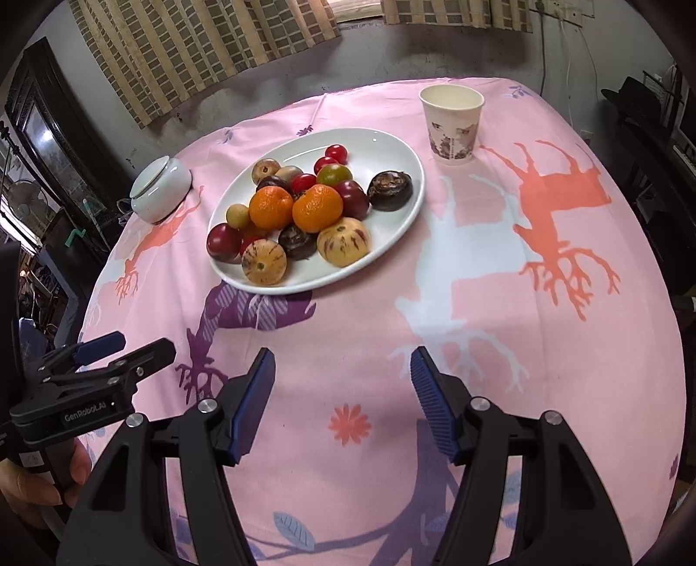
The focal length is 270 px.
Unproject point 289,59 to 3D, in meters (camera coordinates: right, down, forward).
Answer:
(-0.198, -0.799, 0.685)

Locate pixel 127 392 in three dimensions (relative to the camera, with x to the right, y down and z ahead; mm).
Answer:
(-115, 57, 98)

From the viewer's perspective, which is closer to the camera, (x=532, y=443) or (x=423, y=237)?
(x=532, y=443)

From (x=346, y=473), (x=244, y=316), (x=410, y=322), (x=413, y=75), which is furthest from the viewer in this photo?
(x=413, y=75)

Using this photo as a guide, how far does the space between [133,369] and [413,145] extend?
37.0 centimetres

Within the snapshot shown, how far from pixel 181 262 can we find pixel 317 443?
30.1 cm

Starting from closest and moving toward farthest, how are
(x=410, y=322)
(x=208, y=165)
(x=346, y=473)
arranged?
(x=346, y=473) < (x=410, y=322) < (x=208, y=165)

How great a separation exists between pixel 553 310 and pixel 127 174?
1.799 metres

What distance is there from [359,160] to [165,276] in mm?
318

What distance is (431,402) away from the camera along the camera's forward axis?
0.092 meters

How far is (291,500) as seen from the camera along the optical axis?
161 millimetres

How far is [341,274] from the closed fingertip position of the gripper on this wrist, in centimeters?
9.1

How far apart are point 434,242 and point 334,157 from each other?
17.0cm

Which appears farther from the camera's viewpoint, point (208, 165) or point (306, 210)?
point (208, 165)

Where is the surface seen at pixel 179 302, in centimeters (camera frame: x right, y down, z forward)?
(-21.2, 2.3, 29.4)

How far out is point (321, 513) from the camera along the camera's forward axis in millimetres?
151

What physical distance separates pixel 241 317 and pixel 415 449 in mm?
202

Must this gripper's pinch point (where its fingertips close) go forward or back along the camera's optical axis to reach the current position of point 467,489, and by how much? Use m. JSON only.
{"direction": "back", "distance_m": 0.086}

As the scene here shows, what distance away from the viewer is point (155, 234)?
0.400 meters

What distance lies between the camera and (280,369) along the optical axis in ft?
0.722

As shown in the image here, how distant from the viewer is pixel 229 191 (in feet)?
1.069

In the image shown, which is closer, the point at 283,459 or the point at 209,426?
the point at 209,426

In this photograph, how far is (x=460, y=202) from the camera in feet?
0.809

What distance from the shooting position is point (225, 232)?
0.249 m

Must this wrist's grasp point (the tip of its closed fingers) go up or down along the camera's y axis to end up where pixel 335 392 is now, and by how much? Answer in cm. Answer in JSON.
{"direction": "down", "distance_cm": 4.9}

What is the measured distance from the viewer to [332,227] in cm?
22.6

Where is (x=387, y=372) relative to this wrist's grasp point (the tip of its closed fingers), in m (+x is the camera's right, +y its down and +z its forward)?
(0.031, 0.030, 0.066)
